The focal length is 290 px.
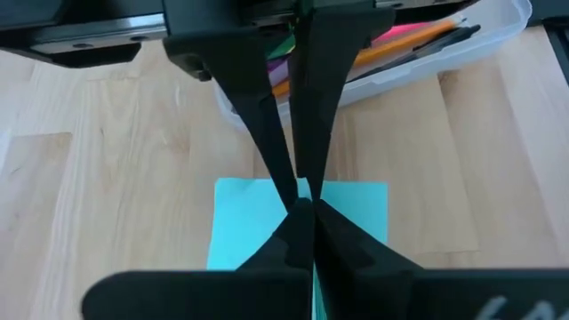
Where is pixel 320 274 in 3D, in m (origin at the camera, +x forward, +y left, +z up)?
(0.087, -0.010, -0.034)

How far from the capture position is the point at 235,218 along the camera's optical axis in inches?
5.03

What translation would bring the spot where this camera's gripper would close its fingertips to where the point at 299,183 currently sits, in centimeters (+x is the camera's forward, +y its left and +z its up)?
(0.8, 0.5, 1.1)

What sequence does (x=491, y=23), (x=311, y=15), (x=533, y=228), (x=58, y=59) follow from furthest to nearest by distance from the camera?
1. (x=491, y=23)
2. (x=533, y=228)
3. (x=58, y=59)
4. (x=311, y=15)

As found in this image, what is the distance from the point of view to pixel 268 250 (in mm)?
67

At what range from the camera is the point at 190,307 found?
3.6 centimetres

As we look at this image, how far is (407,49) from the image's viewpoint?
218 mm

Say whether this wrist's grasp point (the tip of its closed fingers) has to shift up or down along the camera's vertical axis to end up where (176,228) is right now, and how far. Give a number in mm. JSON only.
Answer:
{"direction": "down", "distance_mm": 25}

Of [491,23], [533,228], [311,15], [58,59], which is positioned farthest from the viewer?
[491,23]

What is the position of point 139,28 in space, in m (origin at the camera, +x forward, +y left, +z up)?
(0.100, 0.052, 0.047)

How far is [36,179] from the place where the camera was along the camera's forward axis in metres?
0.21

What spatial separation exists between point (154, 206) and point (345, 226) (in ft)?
0.52

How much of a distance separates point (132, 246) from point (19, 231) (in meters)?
0.08

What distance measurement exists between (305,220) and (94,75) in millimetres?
240

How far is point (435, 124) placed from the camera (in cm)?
20.4

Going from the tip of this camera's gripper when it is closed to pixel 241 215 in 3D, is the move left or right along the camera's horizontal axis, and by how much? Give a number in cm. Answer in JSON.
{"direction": "left", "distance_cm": 3.0}

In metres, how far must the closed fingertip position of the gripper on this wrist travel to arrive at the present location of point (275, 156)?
0.03

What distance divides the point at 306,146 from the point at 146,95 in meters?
0.17

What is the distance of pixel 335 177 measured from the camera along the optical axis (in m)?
0.20

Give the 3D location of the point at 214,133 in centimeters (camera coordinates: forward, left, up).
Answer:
(21.2, 5.3, 2.1)

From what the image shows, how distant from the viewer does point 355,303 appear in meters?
0.06

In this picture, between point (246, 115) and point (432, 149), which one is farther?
point (432, 149)

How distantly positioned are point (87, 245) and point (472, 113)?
282mm

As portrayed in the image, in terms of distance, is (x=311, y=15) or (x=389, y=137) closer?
(x=311, y=15)

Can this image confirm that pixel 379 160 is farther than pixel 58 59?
Yes

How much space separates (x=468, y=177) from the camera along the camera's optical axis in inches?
7.48

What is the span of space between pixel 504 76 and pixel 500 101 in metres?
0.02
